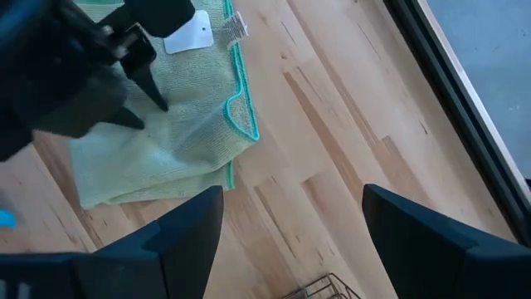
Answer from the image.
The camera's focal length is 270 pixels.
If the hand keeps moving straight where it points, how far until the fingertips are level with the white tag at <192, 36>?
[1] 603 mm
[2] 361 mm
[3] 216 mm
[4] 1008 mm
3
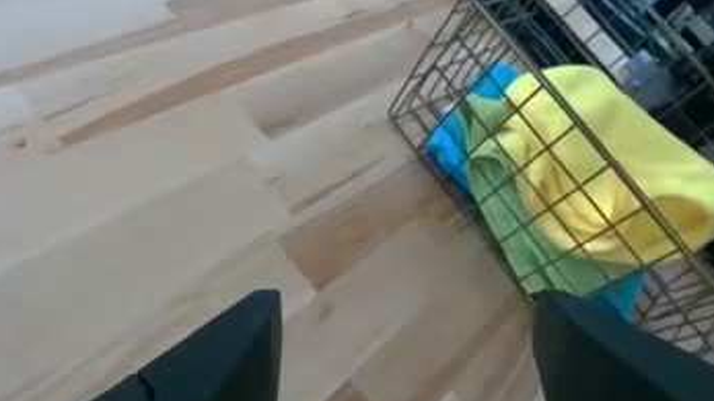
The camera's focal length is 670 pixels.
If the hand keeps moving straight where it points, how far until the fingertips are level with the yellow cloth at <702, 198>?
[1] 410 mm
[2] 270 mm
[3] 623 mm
2
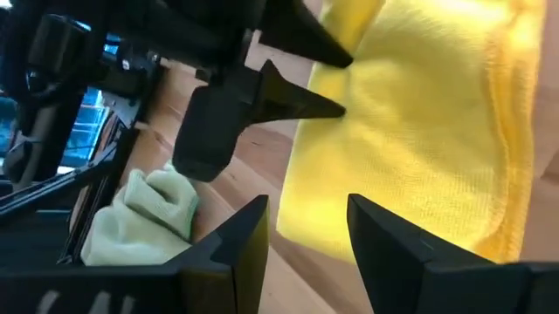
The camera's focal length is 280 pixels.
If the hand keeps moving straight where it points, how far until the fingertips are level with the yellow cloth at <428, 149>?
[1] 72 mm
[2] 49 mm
1
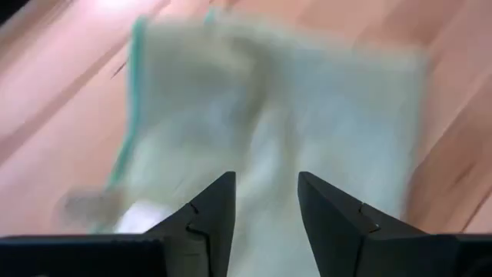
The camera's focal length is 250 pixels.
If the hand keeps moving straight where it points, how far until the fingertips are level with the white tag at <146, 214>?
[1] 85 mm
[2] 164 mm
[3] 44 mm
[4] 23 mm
3
